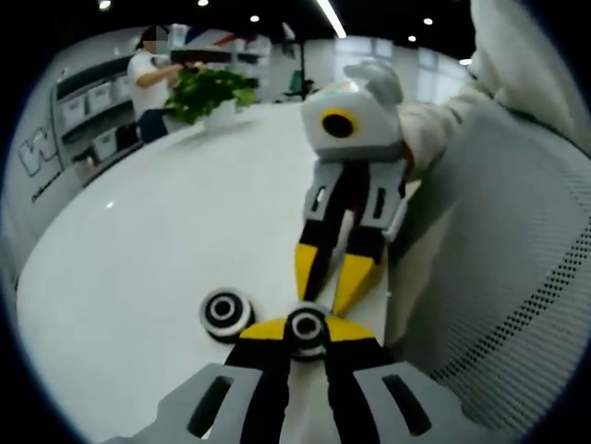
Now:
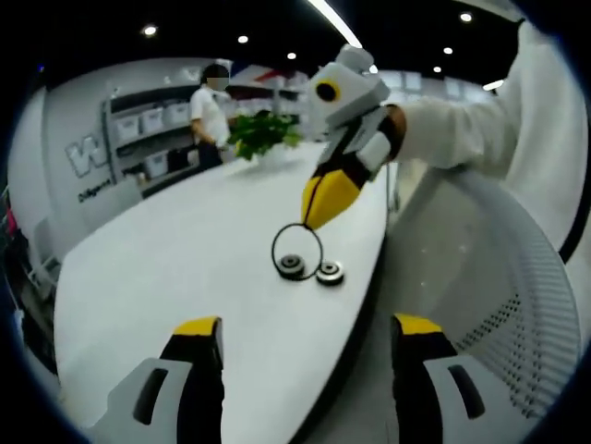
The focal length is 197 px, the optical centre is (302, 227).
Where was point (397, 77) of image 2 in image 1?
[367, 43]
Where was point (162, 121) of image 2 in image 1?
[109, 97]
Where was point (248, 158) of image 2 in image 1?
[191, 122]
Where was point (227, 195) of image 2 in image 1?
[159, 171]
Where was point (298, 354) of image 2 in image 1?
out of view
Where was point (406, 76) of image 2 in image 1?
[377, 43]
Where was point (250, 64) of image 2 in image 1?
[209, 28]
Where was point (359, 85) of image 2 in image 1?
moved
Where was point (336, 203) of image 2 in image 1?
moved
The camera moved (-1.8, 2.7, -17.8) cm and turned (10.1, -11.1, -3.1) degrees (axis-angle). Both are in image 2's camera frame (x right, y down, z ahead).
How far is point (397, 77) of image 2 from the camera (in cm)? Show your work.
Match in image 1: (367, 43)
Lens distortion: too large to triangulate
Estimated depth ≈ 349.6 cm
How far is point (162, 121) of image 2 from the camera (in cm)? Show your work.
Match in image 1: (109, 97)
Lens distortion: too large to triangulate
Estimated depth ≈ 156.7 cm
